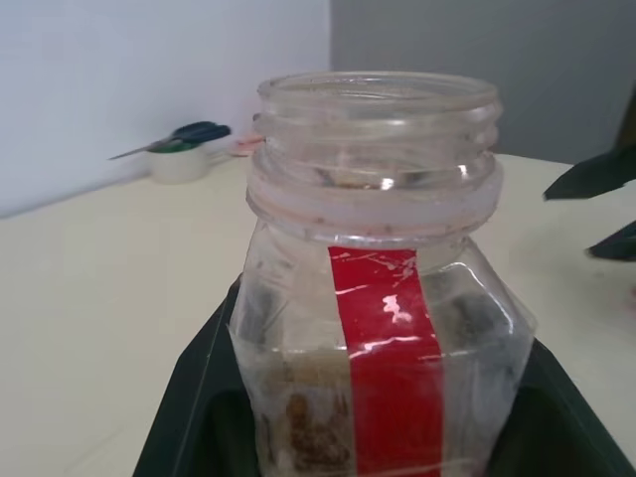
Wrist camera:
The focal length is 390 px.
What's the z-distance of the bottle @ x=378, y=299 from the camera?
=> Roughly 6.0cm.
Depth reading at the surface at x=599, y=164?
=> Estimated at 24.8cm.
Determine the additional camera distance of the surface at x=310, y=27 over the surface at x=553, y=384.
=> Close to 73.9cm.
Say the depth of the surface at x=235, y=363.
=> Roughly 6.3cm from the viewpoint.
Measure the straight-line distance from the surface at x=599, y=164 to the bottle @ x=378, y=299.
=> My estimate is 26.1cm.
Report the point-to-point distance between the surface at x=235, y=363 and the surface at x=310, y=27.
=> 87.0cm or so.
